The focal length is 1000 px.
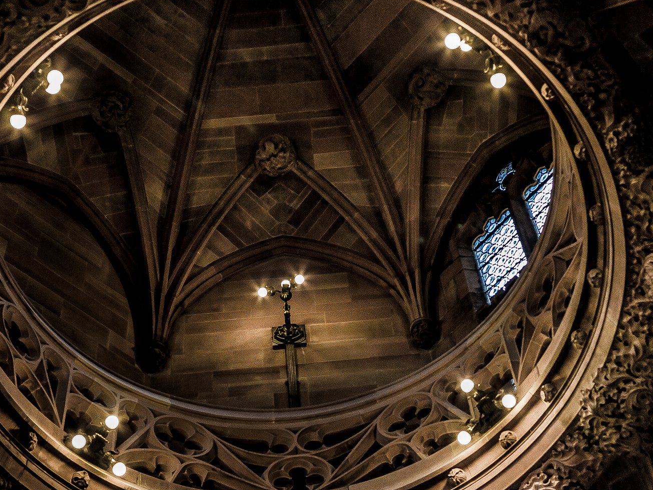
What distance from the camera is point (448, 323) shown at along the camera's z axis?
15.4 meters

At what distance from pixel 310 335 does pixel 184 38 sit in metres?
5.38

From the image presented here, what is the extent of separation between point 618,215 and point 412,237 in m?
6.21

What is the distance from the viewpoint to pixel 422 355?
1518cm

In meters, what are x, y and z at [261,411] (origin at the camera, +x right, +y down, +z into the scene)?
(-0.90, 2.30, 13.84)

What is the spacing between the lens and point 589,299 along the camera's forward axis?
11.3 metres

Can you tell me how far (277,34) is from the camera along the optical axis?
1698cm

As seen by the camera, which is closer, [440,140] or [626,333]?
[626,333]

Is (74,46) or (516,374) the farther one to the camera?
(74,46)

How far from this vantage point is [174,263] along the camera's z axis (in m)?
16.9

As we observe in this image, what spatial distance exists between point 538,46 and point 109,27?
8.47 meters

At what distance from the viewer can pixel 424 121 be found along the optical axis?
16.6 meters

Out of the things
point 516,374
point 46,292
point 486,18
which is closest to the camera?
point 486,18

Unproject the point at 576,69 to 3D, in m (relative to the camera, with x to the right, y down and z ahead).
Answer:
(2.54, -1.78, 10.09)

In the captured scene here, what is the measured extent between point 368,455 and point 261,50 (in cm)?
747

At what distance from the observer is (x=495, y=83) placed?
1122cm

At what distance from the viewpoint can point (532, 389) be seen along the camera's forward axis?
11610 mm

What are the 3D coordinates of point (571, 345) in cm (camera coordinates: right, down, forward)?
(282, 115, 1137)

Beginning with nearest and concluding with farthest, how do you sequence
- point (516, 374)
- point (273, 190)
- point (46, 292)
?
1. point (516, 374)
2. point (46, 292)
3. point (273, 190)

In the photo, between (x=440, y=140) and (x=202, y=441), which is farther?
(x=440, y=140)

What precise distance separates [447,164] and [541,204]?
2251mm

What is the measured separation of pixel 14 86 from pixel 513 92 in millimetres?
8155

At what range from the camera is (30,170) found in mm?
15904
